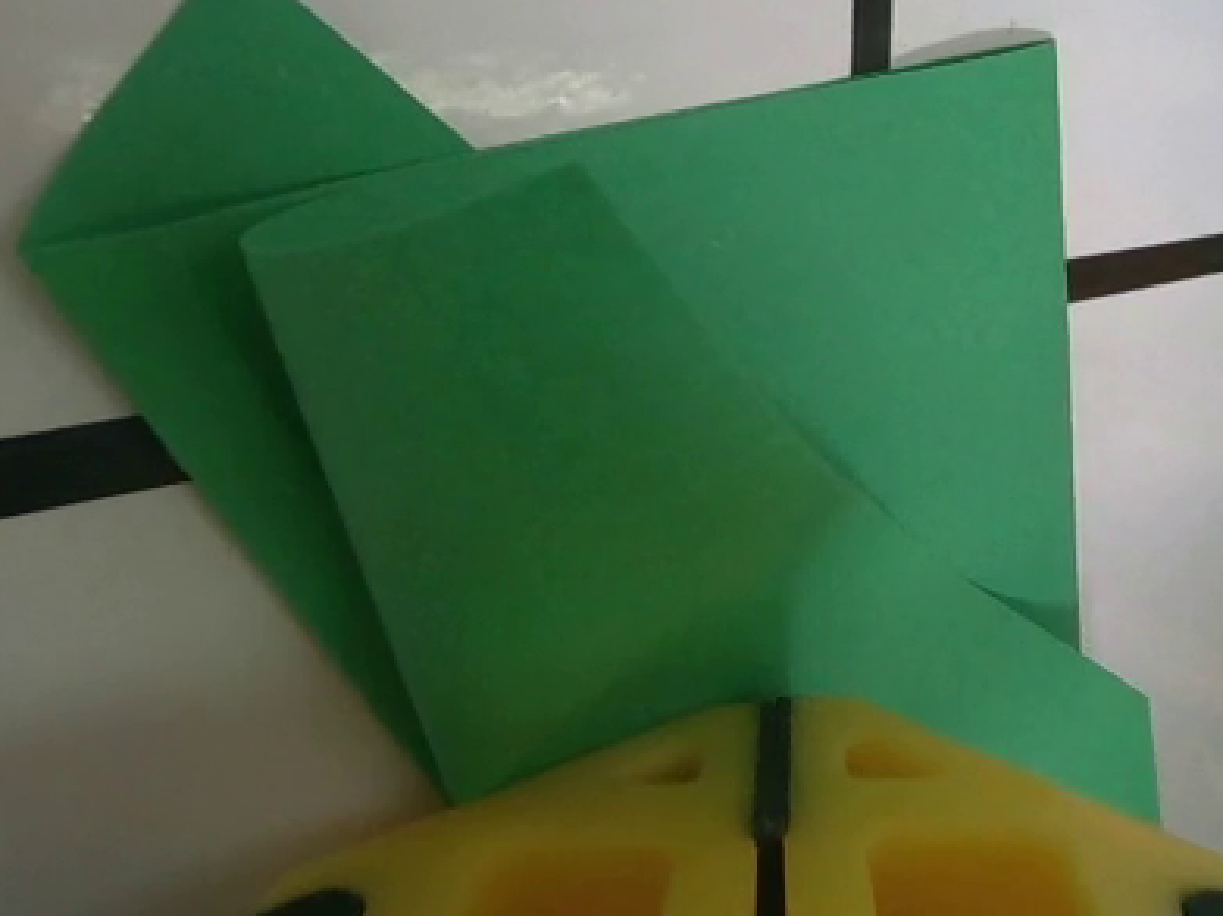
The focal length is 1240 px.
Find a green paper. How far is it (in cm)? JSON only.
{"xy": [608, 548], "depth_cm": 8.2}
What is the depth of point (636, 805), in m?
0.074
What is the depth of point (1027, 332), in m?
0.104
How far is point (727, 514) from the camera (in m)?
0.088
